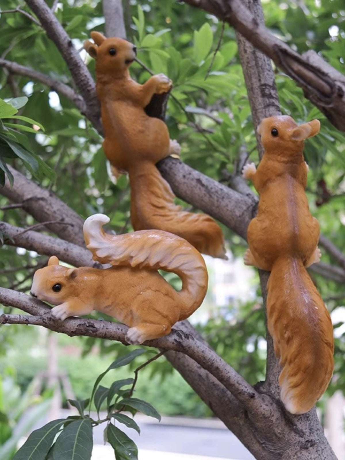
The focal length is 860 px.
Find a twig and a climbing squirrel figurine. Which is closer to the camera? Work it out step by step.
Twig: at (216, 50), depth ~ 81.9 cm
Climbing squirrel figurine: at (289, 263), depth ~ 74.4 cm
Comparison: 74.4 < 81.9
Closer: climbing squirrel figurine
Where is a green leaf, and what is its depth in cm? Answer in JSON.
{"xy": [118, 364], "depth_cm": 81.6}
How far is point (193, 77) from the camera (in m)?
0.962
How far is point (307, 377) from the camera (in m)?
0.720
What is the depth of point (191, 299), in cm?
72.7
